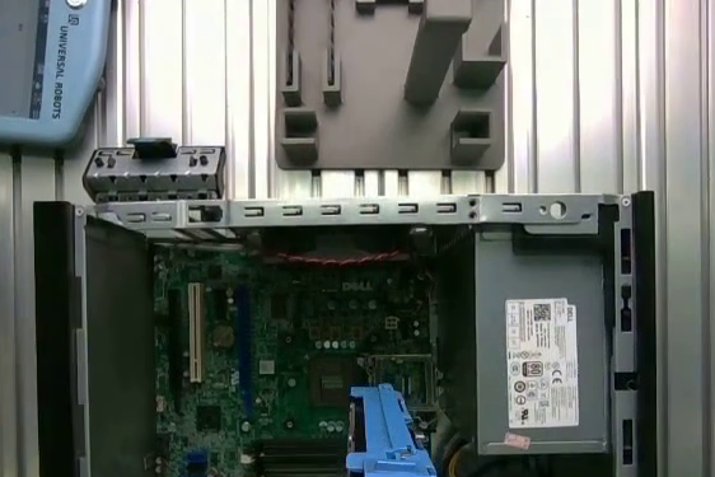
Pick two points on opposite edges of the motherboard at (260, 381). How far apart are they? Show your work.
Physical size ≈ 24.4 cm
Endpoints: (157, 381), (434, 381)
Size in pixels = 434 - 157 = 277 px
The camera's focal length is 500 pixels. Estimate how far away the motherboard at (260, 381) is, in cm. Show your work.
Distance from the camera = focal length · physical size / size in pixels = 500 · 24.4 / 277 = 44.0 cm
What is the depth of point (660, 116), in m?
0.463
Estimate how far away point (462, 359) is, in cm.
34.4
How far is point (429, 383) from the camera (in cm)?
42.8
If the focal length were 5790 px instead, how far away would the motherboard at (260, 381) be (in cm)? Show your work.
Distance from the camera = focal length · physical size / size in pixels = 5790 · 24.4 / 277 = 510.0 cm
